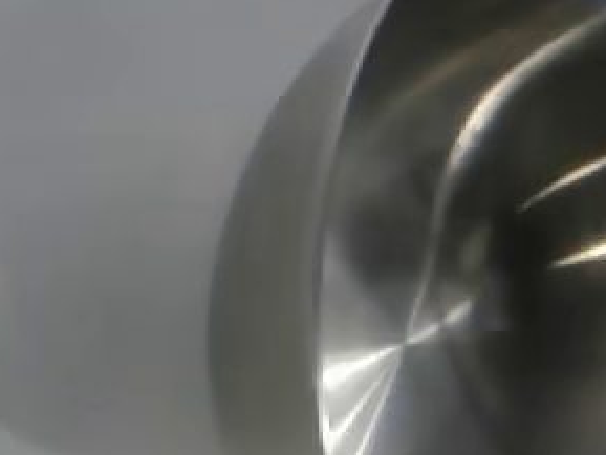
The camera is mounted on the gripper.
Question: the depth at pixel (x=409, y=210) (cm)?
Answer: 33.4 centimetres.

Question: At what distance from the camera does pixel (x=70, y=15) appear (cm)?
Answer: 33.0 centimetres.

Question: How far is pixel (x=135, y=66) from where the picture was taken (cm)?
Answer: 33.8 centimetres.

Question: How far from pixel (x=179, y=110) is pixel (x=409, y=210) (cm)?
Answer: 7.9 centimetres.

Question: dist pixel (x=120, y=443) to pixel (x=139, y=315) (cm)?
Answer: 3.9 centimetres.

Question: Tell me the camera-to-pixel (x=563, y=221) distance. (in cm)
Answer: 33.3 centimetres.

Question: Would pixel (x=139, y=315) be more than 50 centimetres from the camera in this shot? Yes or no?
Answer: No.

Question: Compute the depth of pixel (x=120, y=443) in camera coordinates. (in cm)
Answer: 32.2 centimetres.

